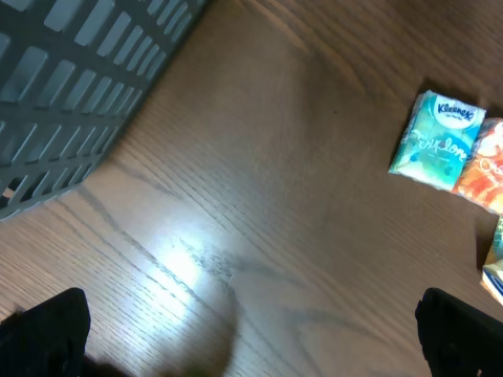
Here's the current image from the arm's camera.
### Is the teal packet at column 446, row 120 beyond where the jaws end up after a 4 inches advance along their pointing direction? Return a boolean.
true

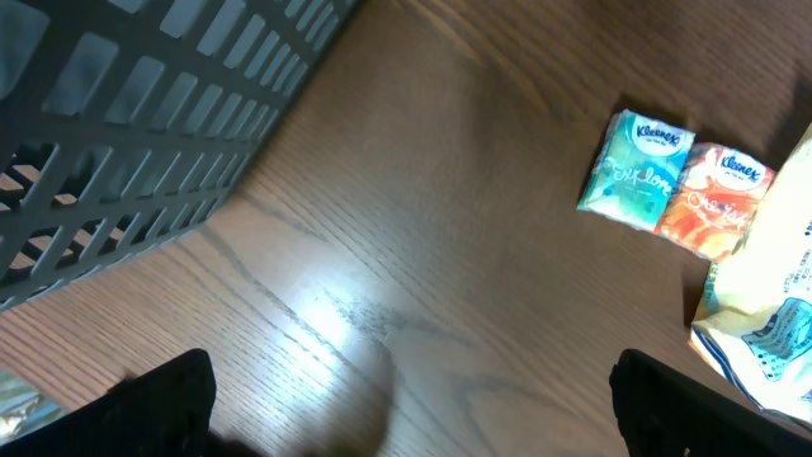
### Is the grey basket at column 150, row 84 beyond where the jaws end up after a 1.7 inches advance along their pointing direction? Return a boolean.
true

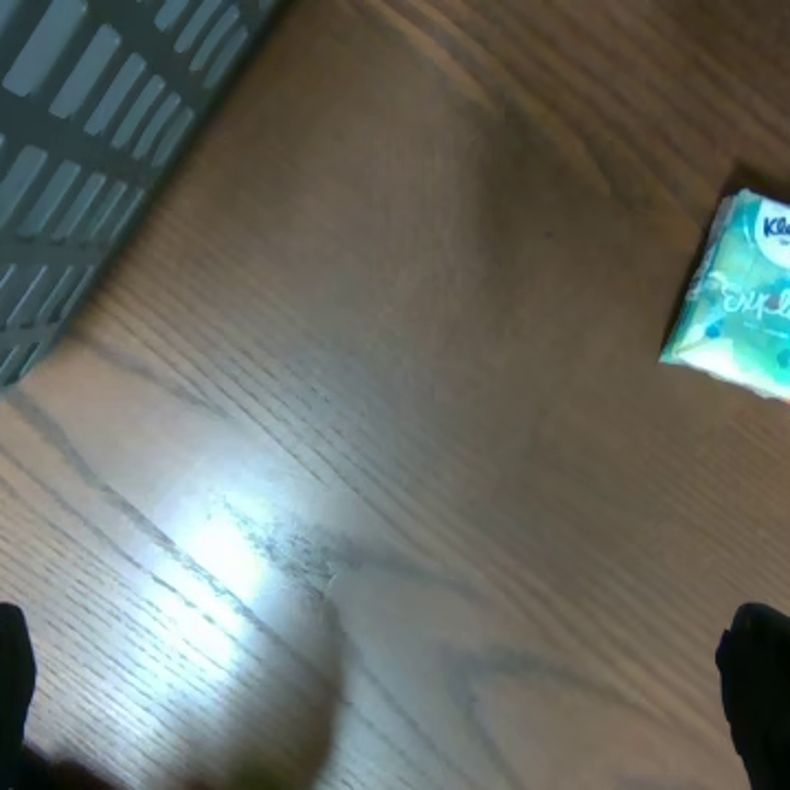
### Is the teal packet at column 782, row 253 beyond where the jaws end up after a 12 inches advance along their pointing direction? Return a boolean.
false

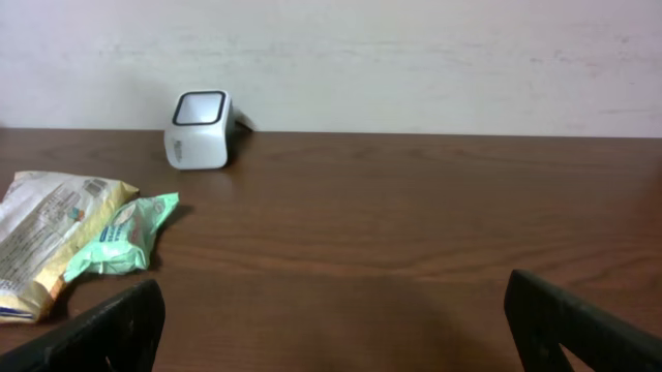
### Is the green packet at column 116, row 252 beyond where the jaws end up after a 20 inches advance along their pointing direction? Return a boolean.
false

